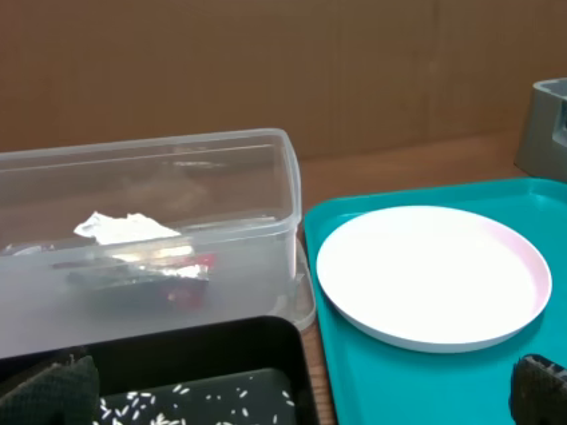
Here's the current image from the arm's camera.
Q: lateral offset of the plate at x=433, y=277 from the end effector's fingertips. Use inches.
A: right 4.3
Q: Tell me the along-axis distance from the gripper's tips to the plate. Use inches. Just the number.
A: 9.5
